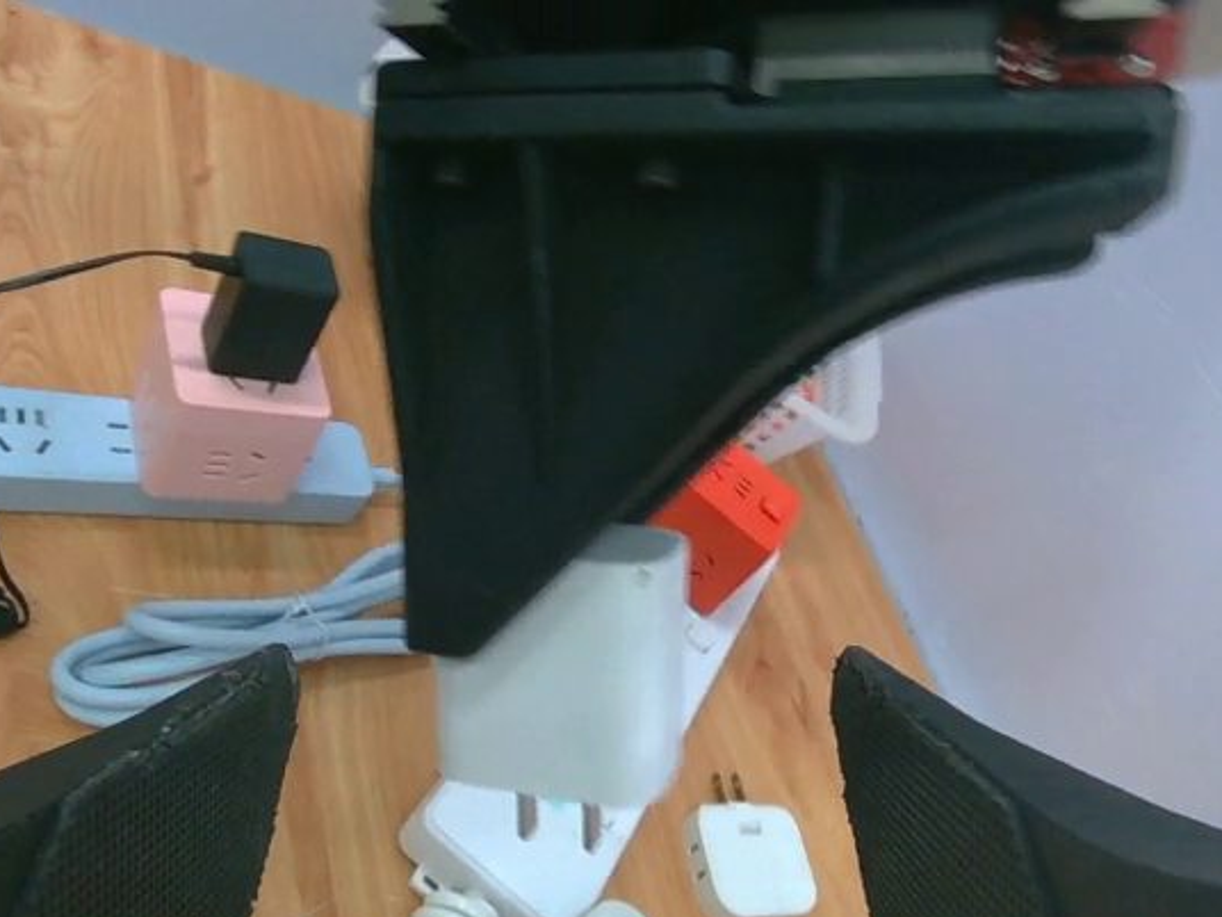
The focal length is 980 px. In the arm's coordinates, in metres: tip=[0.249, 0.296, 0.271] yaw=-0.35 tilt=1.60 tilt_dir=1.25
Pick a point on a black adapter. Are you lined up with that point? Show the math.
Black adapter: pixel (270, 309)
Where the gripper would land if lowered straight down: (540, 687)
Gap right in the image ≈ -0.051 m
Gap up in the image ≈ 0.207 m
Image right, in the arm's axes = (cos(yaw), sin(yaw)) = (cos(-0.35), sin(-0.35)) = (0.939, -0.343)
Image up, in the arm's axes = (-sin(yaw), cos(yaw)) = (0.343, 0.939)
Move = gap right · image right + gap up · image up = -0.051 · (0.939, -0.343) + 0.207 · (0.343, 0.939) = (0.023, 0.212) m
New position = tip + move = (0.249, 0.296) + (0.023, 0.212) = (0.272, 0.508) m
Length of the move = √(0.023² + 0.212²) = 0.213 m
Lined up (within 0.02 m)? 0.213 ≥ 0.02, so no
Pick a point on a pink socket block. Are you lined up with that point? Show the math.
Pink socket block: pixel (222, 432)
Where the gripper would land if lowered straight down: (540, 687)
Gap right in the image ≈ -0.047 m
Gap up in the image ≈ 0.194 m
Image right, in the arm's axes = (cos(yaw), sin(yaw)) = (cos(-0.35), sin(-0.35)) = (0.939, -0.343)
Image up, in the arm's axes = (-sin(yaw), cos(yaw)) = (0.343, 0.939)
Move = gap right · image right + gap up · image up = -0.047 · (0.939, -0.343) + 0.194 · (0.343, 0.939) = (0.022, 0.198) m
New position = tip + move = (0.249, 0.296) + (0.022, 0.198) = (0.271, 0.494) m
Length of the move = √(0.022² + 0.198²) = 0.199 m
Lined up (within 0.02 m)? 0.199 ≥ 0.02, so no
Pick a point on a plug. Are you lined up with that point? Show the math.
Plug: pixel (753, 872)
Where the gripper would land if lowered straight down: (540, 687)
Gap right in the image ≈ 0.245 m
Gap up in the image ≈ 0.114 m, after correcting for the viewing angle (in raw pixels, the point is below the landing spot)
Image right, in the arm's axes = (cos(yaw), sin(yaw)) = (cos(-0.35), sin(-0.35)) = (0.939, -0.343)
Image up, in the arm's axes = (-sin(yaw), cos(yaw)) = (0.343, 0.939)
Move = gap right · image right + gap up · image up = 0.245 · (0.939, -0.343) + 0.114 · (0.343, 0.939) = (0.269, 0.023) m
New position = tip + move = (0.249, 0.296) + (0.269, 0.023) = (0.518, 0.319) m
Length of the move = √(0.269² + 0.023²) = 0.270 m
Lined up (within 0.02 m)? 0.270 ≥ 0.02, so no
